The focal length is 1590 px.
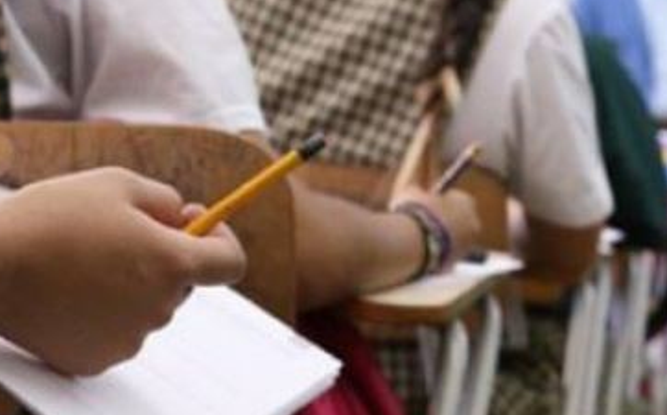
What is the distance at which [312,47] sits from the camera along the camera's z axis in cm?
173

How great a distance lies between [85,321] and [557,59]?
1.25 m

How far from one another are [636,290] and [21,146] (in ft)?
5.54

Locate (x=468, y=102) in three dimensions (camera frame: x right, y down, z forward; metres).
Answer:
(0.15, -0.12, 1.79)

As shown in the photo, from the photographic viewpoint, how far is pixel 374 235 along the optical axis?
3.68 feet

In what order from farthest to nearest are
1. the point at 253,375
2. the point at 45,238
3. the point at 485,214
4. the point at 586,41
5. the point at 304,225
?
the point at 586,41 → the point at 485,214 → the point at 304,225 → the point at 253,375 → the point at 45,238

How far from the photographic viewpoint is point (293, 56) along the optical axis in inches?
68.5

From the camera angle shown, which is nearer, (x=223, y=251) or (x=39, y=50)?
(x=223, y=251)

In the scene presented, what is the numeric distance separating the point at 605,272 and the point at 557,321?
0.36 ft

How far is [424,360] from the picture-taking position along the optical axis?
1620 millimetres

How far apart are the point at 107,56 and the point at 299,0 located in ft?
2.33

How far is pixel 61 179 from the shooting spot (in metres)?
0.60

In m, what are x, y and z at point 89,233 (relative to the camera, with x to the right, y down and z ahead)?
(-0.09, 0.01, 0.59)

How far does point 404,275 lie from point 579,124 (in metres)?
0.71

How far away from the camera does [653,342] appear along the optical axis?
134 inches

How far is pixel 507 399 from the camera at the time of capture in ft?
5.84

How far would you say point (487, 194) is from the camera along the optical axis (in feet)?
5.46

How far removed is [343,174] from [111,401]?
0.92m

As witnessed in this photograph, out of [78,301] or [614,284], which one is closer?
[78,301]

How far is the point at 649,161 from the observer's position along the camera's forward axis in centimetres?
235

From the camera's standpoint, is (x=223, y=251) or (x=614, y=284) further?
(x=614, y=284)

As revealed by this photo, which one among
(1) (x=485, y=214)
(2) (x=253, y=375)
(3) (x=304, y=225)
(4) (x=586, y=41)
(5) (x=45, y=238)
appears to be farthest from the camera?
(4) (x=586, y=41)

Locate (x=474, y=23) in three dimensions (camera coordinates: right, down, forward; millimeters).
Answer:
(153, -200, 1714)
